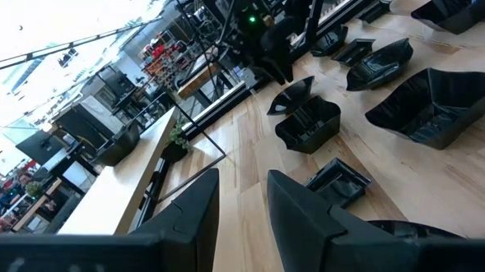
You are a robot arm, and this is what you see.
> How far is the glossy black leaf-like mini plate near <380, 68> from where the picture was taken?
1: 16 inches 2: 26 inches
1
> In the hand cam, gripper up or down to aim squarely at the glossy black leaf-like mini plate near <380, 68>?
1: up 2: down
1
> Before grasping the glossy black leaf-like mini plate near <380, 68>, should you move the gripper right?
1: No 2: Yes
2
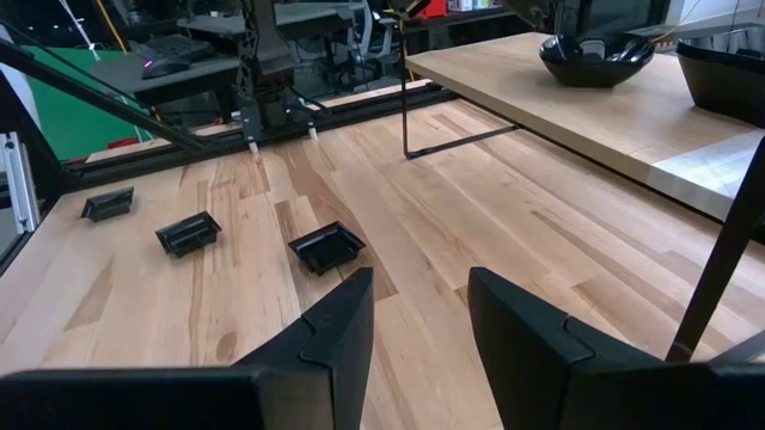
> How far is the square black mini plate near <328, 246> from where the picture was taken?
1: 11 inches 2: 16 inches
2
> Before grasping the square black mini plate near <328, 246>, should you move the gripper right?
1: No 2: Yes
1
